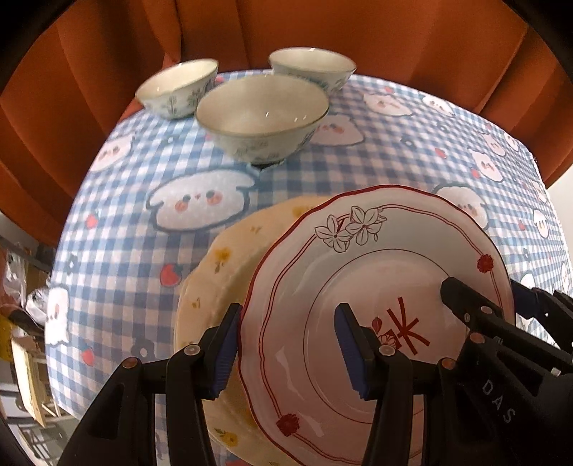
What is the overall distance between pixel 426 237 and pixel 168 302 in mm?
206

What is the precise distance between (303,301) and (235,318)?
1.53 inches

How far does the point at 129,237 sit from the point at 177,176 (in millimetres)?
87

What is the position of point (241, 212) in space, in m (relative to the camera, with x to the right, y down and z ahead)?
(-0.045, -0.036, 0.203)

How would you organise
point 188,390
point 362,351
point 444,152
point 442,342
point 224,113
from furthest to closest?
1. point 444,152
2. point 224,113
3. point 442,342
4. point 362,351
5. point 188,390

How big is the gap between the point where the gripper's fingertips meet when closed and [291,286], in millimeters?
21

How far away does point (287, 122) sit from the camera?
0.21 metres

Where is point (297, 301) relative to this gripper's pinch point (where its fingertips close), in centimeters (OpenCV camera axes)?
(0.5, -0.7, -1.2)

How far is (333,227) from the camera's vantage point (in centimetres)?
12.3

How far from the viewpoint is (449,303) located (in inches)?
4.41

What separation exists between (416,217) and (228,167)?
0.633 feet

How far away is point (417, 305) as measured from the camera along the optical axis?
0.398 feet

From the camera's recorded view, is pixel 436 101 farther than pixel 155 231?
Yes

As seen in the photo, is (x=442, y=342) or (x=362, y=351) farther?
(x=442, y=342)

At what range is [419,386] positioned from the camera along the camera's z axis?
0.197 feet

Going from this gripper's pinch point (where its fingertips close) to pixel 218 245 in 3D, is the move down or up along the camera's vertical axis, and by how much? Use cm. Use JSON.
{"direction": "up", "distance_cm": 3.8}

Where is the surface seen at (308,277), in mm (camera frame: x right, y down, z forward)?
(11, 15, 122)

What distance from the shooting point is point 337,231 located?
0.12 metres

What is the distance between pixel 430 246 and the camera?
0.404 feet

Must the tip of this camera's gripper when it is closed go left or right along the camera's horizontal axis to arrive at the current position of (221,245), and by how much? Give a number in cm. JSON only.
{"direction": "left", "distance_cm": 4.5}

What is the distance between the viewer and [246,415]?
10.5 cm

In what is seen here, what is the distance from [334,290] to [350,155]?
0.18 metres

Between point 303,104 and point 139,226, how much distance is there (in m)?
0.22

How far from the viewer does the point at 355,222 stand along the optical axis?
0.12 meters

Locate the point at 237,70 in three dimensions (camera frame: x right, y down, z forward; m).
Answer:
(-0.102, -0.356, 0.320)

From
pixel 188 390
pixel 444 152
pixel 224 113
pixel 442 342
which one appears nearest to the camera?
pixel 188 390

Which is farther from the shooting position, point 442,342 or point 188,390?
point 442,342
